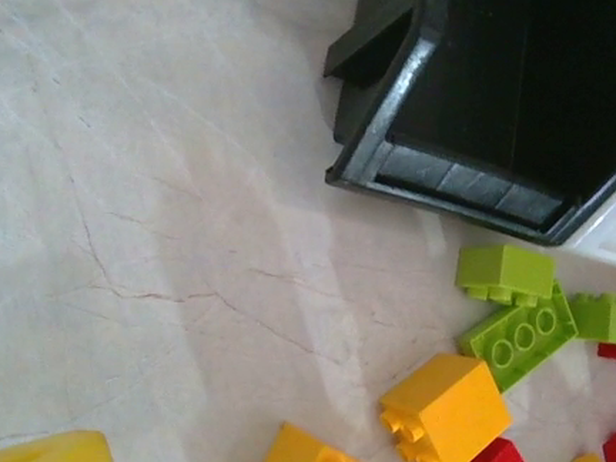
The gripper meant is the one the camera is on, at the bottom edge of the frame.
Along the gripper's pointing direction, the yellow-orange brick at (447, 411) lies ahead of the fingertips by 0.104 meters.
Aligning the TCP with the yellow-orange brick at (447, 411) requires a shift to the right.
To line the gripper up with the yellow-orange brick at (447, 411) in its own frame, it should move 0.030 meters right and 0.085 meters down.
